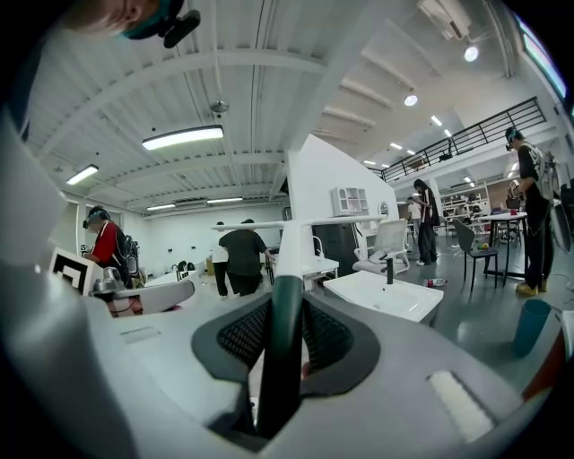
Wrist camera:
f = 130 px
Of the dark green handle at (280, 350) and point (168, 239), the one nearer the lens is the dark green handle at (280, 350).
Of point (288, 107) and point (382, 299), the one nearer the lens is point (382, 299).
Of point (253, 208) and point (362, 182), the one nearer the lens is point (362, 182).
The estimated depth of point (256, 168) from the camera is 10 ft.
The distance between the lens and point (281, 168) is 9 ft.
